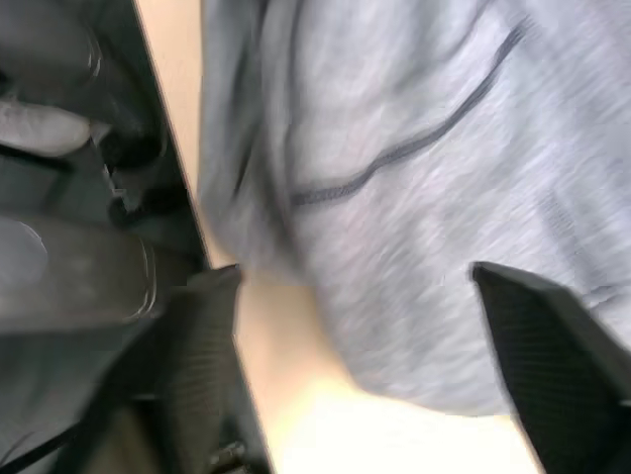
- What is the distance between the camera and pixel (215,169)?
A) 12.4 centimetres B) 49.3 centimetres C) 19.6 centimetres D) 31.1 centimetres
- C
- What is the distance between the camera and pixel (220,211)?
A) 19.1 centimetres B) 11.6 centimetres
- A
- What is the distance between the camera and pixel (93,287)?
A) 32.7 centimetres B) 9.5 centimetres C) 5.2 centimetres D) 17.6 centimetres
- A
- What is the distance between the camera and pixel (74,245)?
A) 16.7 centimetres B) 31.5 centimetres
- B
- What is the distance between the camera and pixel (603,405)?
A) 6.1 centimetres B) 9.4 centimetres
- A
